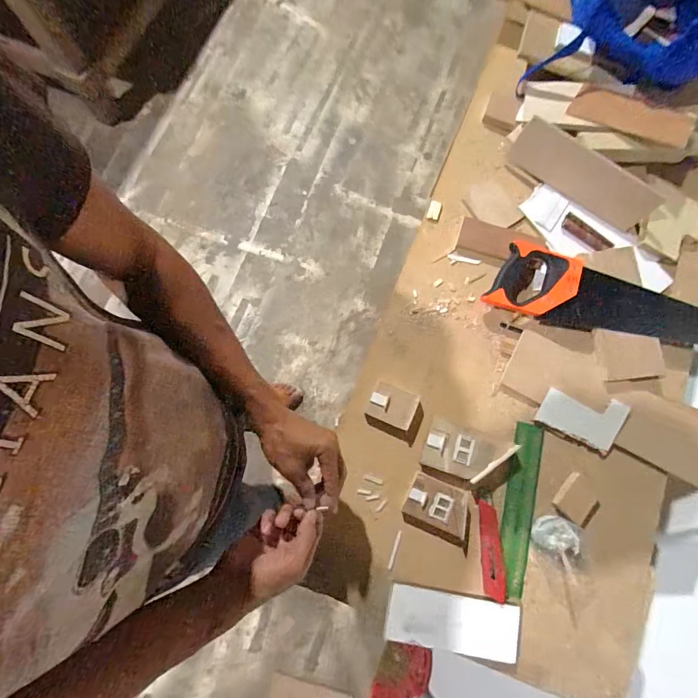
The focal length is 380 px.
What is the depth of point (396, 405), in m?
0.586
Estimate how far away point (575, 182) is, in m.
0.651
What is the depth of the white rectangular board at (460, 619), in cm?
55.3
